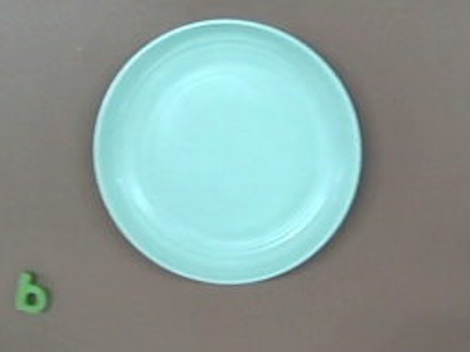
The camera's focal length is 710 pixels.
### If the dark green letter were pushed sideways toward the image's middle, would it go right or left?
right

### In photo terms, if a rope tied to the dark green letter is pulled rightwards, does the dark green letter move away from the centre or toward the centre?
toward the centre

